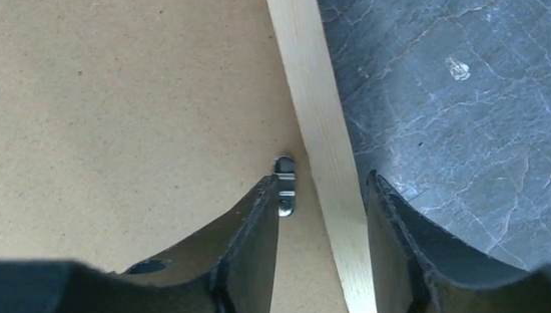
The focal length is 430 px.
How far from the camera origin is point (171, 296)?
0.050 m

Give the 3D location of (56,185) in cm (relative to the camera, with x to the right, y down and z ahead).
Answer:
(-8.0, 1.0, 17.1)

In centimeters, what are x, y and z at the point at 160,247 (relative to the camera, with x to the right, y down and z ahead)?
(-4.3, 3.4, 17.3)

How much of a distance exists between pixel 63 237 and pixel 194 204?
0.052 metres

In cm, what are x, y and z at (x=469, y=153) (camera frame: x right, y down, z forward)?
(7.3, -0.1, 15.6)

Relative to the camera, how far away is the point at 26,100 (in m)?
0.163

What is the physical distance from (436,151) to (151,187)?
107 mm

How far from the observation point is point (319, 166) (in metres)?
0.155

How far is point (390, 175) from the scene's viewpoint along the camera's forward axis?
6.36 inches

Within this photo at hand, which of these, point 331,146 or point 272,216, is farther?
point 331,146

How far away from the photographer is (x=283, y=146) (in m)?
0.159

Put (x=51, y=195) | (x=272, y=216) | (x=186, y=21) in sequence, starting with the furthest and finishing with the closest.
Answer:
(x=51, y=195)
(x=186, y=21)
(x=272, y=216)

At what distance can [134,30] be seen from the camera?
0.153 meters

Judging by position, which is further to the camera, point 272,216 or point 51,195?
point 51,195

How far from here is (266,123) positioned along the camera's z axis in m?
0.157

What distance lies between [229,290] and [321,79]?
0.297 ft

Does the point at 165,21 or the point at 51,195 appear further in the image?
the point at 51,195

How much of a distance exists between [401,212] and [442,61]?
0.072m

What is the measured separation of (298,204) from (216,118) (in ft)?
0.142

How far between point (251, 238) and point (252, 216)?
0.033ft

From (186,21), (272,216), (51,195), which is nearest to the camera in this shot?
(272,216)

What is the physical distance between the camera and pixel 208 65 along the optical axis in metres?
0.154

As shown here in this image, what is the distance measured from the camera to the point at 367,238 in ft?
0.522
